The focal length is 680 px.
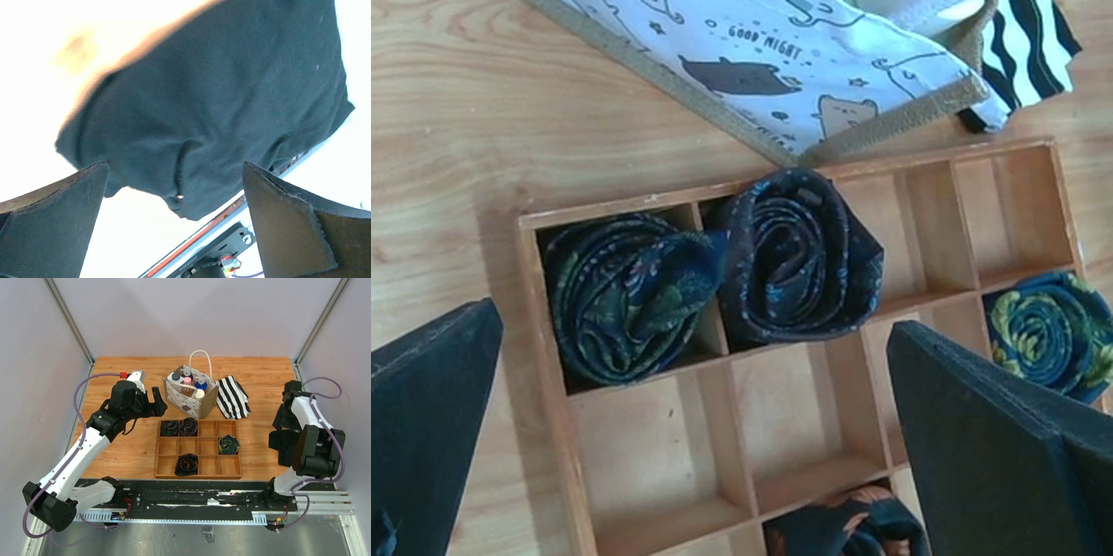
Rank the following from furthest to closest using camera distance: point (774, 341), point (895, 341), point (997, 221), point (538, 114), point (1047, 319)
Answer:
point (997, 221) → point (1047, 319) → point (538, 114) → point (774, 341) → point (895, 341)

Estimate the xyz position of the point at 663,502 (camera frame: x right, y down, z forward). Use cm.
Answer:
(-4.4, 12.2, 37.2)

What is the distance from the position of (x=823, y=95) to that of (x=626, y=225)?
4.53 inches

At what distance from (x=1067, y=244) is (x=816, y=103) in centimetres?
20.9

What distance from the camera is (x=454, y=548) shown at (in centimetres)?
33.0

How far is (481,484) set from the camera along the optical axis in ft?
1.104

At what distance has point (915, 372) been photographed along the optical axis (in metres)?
0.133

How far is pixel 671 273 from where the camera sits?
0.319m

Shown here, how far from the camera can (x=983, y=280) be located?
45.4cm

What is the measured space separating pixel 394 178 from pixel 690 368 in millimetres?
177

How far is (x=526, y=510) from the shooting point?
345 millimetres

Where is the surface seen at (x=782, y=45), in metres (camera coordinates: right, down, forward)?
(0.018, -0.103, 0.295)

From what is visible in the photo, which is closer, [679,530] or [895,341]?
[895,341]

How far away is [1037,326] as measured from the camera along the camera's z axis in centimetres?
43.6

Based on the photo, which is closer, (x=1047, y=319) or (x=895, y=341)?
(x=895, y=341)

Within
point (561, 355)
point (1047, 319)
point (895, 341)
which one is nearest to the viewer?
point (895, 341)

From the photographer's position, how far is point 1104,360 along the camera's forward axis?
0.433 metres

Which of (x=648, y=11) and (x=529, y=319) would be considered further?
(x=529, y=319)

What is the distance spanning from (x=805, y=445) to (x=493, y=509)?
17.9 centimetres

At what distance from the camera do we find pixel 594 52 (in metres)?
0.368

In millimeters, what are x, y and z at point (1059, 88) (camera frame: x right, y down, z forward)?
(228, -137, 493)

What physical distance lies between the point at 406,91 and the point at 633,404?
203 mm

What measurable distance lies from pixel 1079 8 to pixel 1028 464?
544mm
